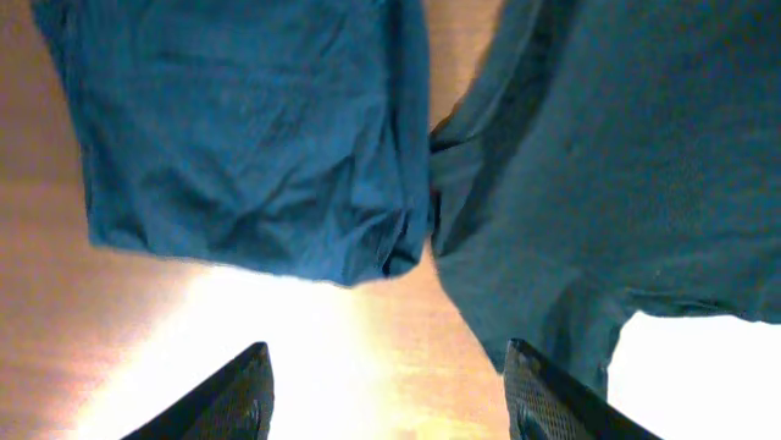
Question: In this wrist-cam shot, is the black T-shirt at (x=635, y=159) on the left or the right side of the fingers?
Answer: right

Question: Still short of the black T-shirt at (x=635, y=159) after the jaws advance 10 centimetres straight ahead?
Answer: Yes

